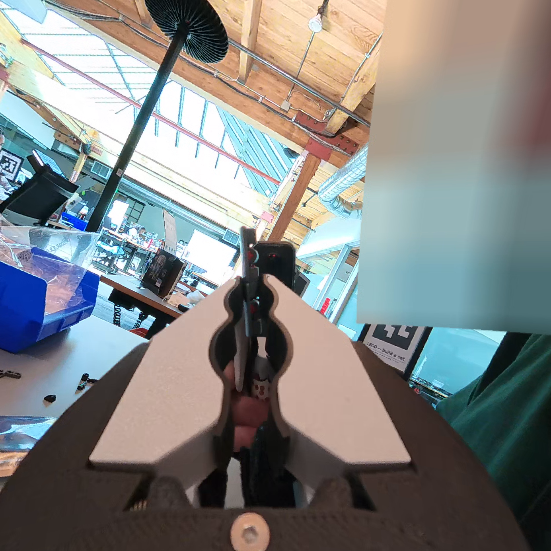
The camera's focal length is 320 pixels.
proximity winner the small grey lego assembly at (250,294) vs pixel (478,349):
The small grey lego assembly at (250,294).
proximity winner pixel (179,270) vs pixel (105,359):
Pixel (105,359).
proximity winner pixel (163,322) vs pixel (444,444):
Pixel (444,444).
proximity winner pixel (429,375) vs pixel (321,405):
Pixel (321,405).
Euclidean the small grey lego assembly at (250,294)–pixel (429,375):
443 cm.
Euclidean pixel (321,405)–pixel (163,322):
176 cm.
